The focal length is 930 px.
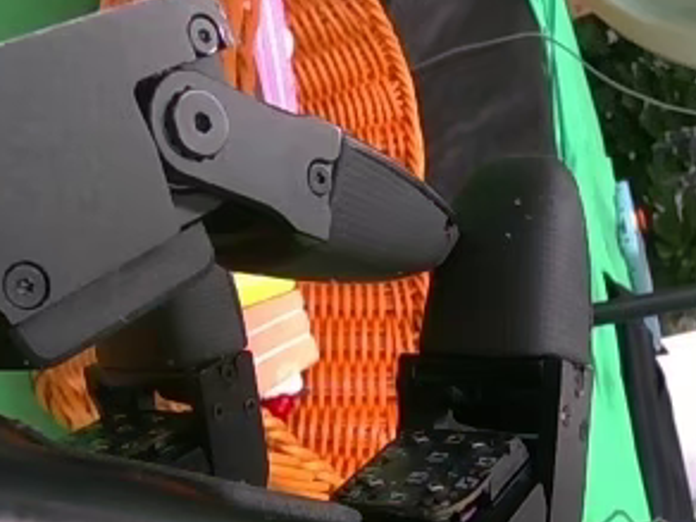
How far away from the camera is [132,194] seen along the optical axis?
0.111 m

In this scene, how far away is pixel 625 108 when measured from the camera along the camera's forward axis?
4.551 meters

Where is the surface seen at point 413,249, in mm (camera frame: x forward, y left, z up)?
(156, -11, 2)

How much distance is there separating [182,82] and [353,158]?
3.2cm

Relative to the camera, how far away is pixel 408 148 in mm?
485

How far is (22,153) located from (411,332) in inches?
13.15

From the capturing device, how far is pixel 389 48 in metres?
0.497

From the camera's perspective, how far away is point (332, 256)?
0.475 feet

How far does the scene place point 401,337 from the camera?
426 mm

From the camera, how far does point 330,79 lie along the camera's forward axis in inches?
19.51

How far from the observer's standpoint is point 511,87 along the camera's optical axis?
1175 millimetres

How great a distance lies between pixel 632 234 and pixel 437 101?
0.790 metres

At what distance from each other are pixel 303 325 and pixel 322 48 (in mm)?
162

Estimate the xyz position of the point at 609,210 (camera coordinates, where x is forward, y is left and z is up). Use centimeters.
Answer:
(165.9, -47.2, 9.0)

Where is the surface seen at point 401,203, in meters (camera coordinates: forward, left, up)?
(0.152, -0.009, 0.009)

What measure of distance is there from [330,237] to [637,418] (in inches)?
44.16

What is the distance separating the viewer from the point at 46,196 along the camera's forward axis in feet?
0.343

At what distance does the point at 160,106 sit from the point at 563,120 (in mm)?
1155
